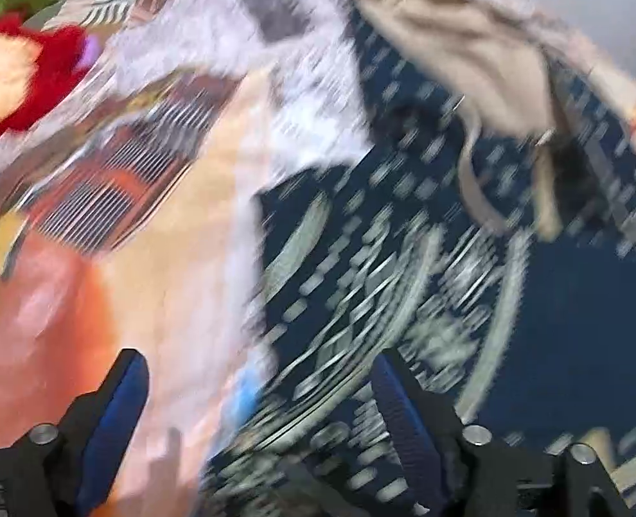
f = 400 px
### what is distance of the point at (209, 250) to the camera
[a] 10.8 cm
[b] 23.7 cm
[b]

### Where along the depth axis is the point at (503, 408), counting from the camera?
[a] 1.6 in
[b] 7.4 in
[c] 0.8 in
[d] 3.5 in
[b]

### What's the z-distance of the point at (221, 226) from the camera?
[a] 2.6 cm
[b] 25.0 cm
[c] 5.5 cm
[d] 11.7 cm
[b]

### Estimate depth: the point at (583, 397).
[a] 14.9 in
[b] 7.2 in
[b]

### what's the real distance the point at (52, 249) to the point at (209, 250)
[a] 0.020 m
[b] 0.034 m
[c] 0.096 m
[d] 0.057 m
[c]

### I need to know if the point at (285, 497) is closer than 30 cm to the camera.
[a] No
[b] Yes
[b]

